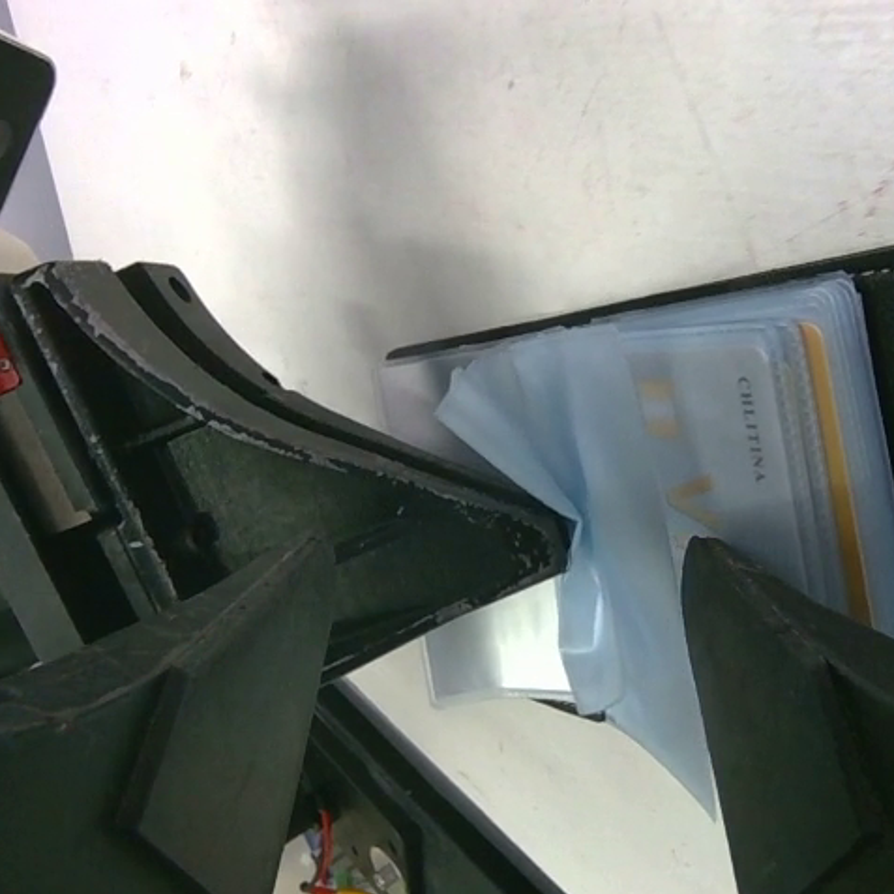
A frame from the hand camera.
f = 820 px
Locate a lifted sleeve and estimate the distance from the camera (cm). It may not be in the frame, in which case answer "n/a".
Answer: x=615, y=563, 17.4 cm
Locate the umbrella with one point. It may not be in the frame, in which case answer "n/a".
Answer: n/a
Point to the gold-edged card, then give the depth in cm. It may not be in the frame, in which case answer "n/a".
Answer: x=831, y=469, 12.6 cm
